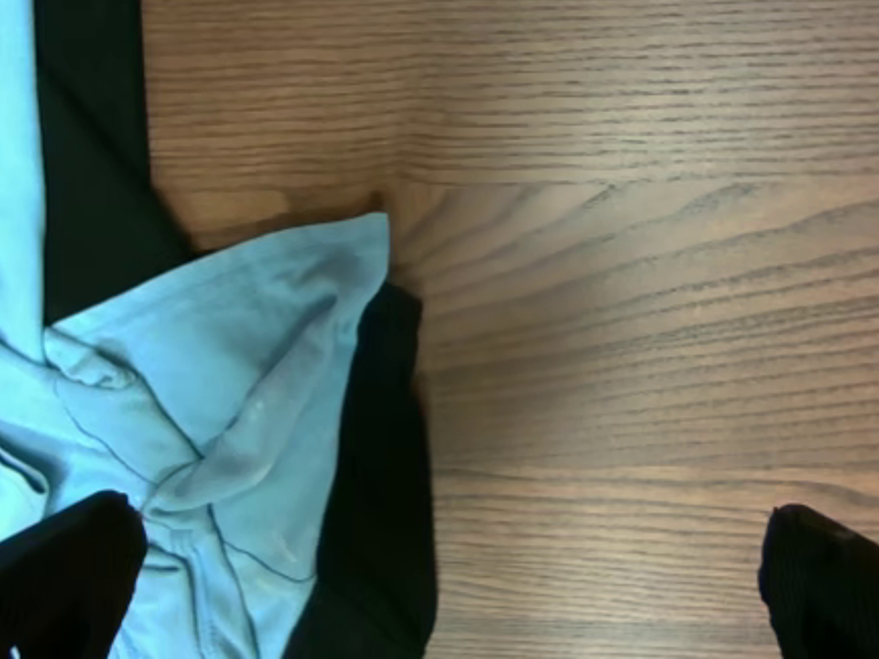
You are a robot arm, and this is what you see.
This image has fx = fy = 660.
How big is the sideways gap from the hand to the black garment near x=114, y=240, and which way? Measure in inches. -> left: 5.4in
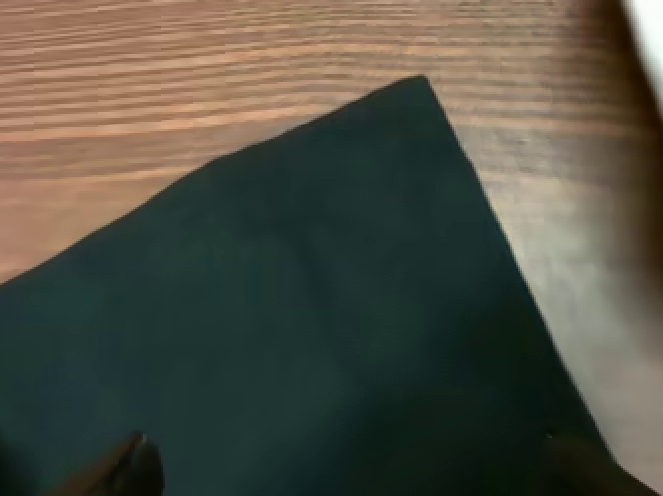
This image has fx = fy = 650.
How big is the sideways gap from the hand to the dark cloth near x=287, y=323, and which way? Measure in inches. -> left: 0.6in
